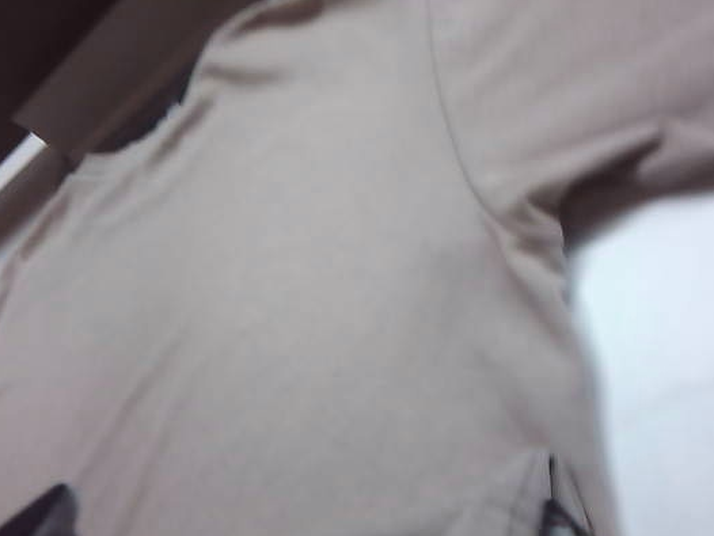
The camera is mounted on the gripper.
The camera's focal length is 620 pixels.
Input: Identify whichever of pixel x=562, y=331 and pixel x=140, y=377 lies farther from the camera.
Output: Farther: pixel x=140, y=377
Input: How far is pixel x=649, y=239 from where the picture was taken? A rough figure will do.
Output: Roughly 8 inches from the viewpoint.
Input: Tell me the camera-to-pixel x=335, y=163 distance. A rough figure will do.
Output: Its depth is about 12 inches.
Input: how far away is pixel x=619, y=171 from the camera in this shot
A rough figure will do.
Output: Roughly 8 inches.
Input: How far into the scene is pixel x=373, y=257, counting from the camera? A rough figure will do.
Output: Roughly 10 inches.
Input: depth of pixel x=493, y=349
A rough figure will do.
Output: Around 8 inches.
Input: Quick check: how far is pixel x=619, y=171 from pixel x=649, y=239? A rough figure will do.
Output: Roughly 1 inch in a straight line.
